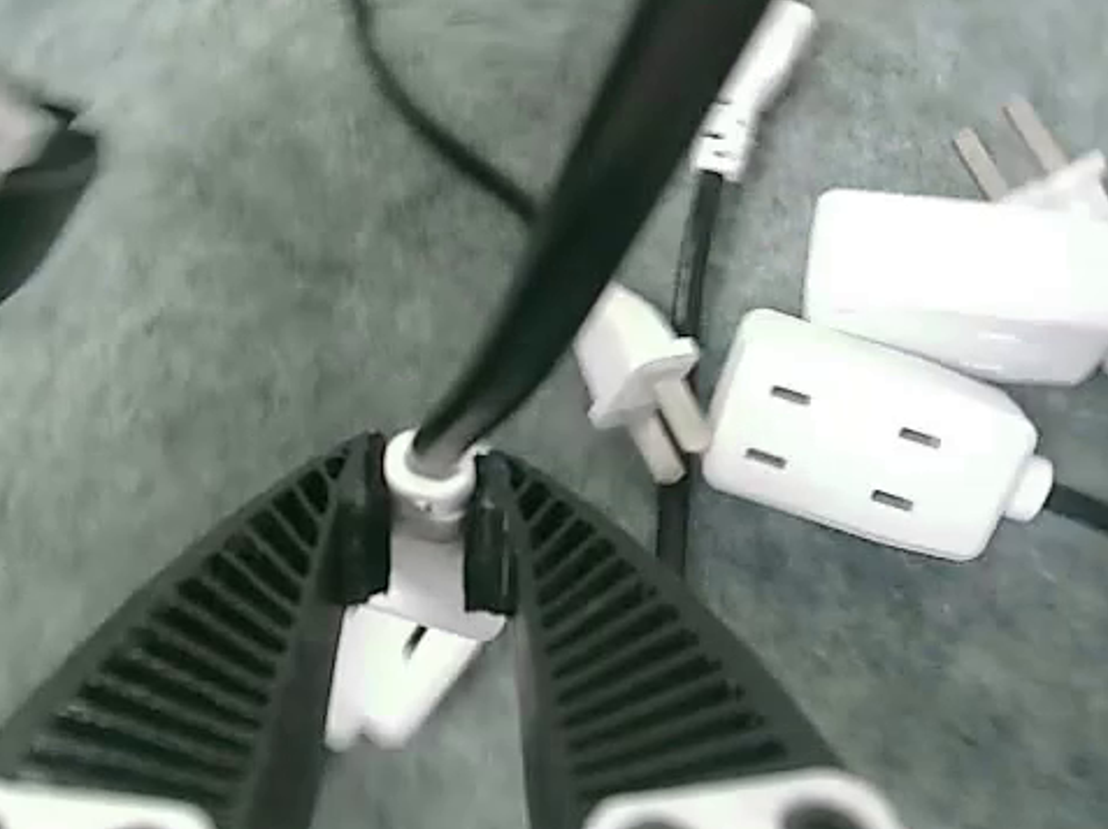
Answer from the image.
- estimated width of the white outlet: 3.3 cm.
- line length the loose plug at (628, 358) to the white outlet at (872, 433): 4.3 cm.
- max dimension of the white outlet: 5.7 cm.
